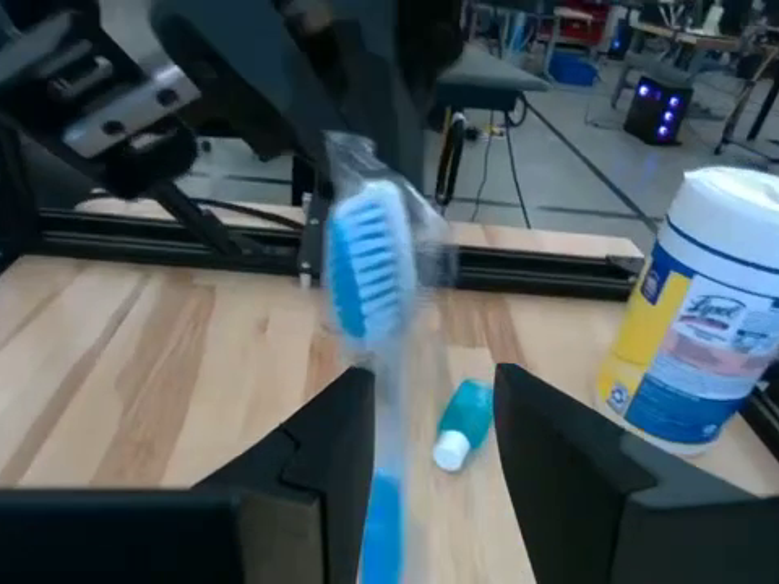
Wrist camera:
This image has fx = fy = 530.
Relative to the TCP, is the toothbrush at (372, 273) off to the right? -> No
